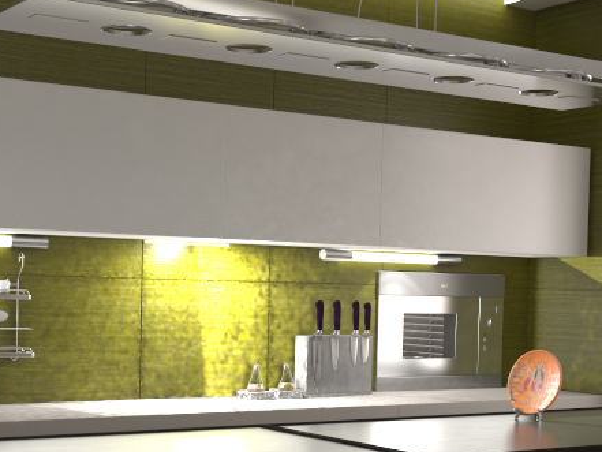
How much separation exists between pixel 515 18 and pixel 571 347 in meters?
1.38

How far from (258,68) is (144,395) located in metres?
1.24

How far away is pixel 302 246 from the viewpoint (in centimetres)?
444

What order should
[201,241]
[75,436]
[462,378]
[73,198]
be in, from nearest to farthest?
[75,436] → [73,198] → [201,241] → [462,378]

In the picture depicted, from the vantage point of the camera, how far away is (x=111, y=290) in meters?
4.05

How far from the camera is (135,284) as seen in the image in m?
4.10

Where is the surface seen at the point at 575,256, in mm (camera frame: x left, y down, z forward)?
(-1089, 122, 4842)

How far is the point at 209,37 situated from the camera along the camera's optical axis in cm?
253

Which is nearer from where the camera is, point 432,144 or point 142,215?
point 142,215

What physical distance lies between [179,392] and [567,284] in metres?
1.74

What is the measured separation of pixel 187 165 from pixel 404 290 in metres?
1.26

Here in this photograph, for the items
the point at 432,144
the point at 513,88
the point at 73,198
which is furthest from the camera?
the point at 432,144

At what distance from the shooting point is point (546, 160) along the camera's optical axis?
15.6ft

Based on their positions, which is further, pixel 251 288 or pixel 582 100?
pixel 251 288

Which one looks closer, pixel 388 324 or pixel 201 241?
pixel 201 241

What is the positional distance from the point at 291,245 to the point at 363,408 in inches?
26.0

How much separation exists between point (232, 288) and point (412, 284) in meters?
0.82

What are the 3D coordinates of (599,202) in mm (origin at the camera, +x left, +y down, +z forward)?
(-1188, -89, 4868)

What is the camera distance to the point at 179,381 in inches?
165

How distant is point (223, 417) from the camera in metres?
3.74

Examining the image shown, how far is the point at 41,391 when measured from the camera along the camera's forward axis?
389cm

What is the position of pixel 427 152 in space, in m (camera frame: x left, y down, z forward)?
(-0.46, -0.26, 4.42)

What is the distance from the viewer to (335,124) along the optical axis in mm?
4183
